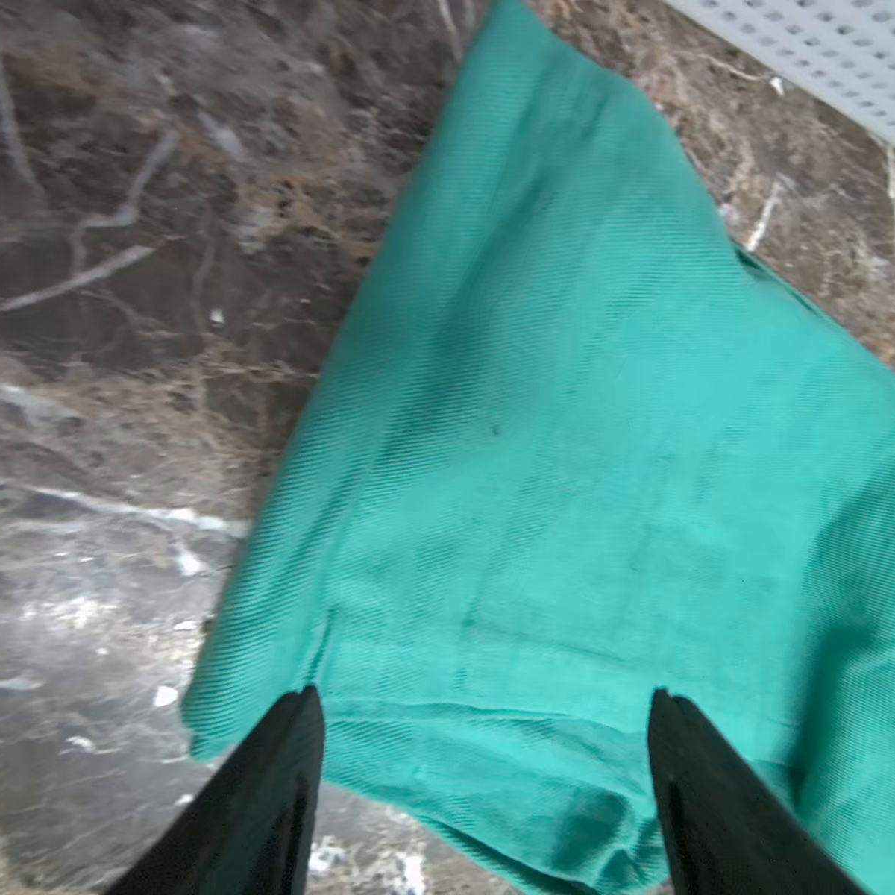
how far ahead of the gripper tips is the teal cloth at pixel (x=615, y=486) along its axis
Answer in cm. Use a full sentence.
Counting only the direction the gripper points, the teal cloth at pixel (x=615, y=486) is ahead of the jaw tips by 8.7 centimetres.

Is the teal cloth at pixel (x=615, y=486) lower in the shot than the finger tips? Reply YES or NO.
NO.

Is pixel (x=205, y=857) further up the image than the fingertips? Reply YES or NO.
NO.

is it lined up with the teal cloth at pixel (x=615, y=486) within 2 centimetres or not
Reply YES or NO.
NO

